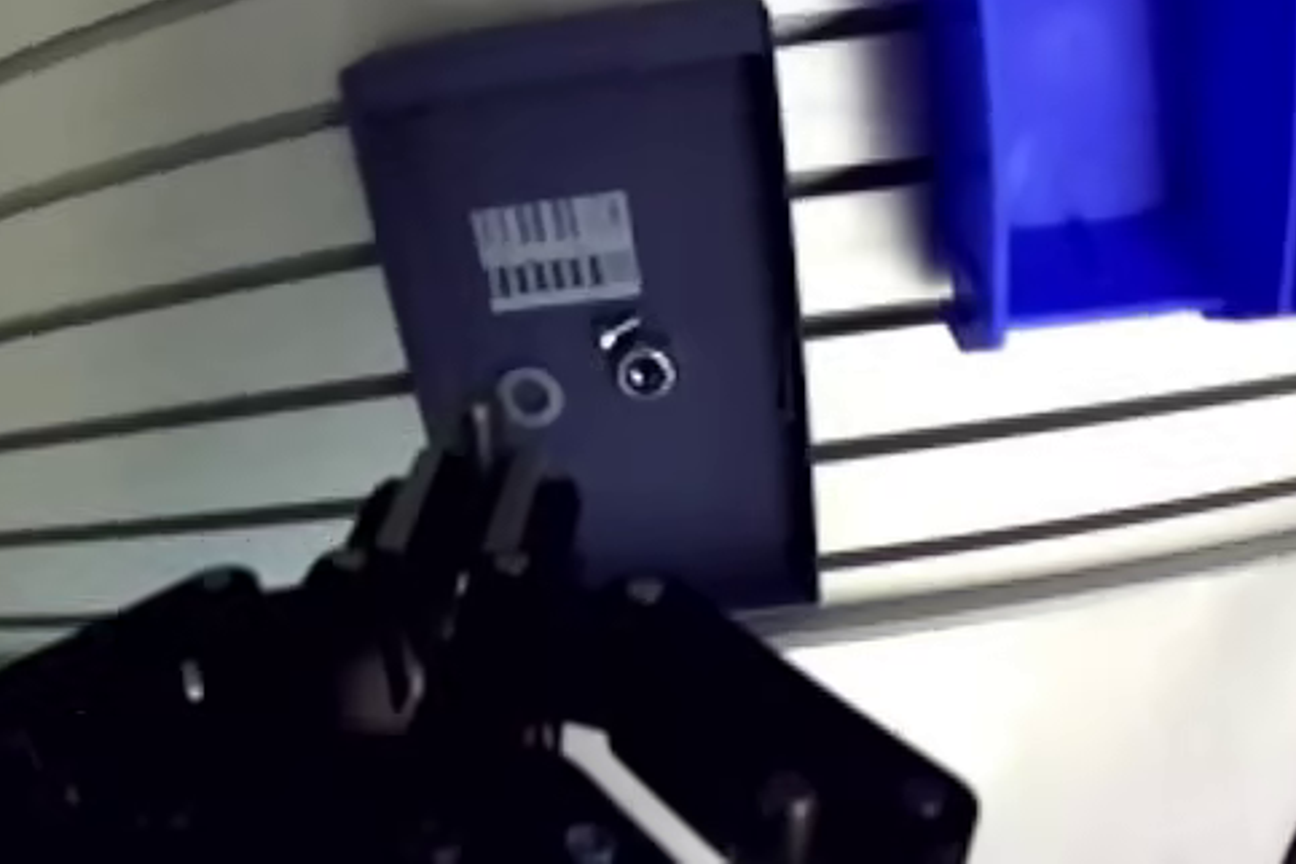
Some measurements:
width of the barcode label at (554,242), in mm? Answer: 35 mm.
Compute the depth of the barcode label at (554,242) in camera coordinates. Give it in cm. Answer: 33 cm.
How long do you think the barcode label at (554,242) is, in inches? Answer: 2 in.
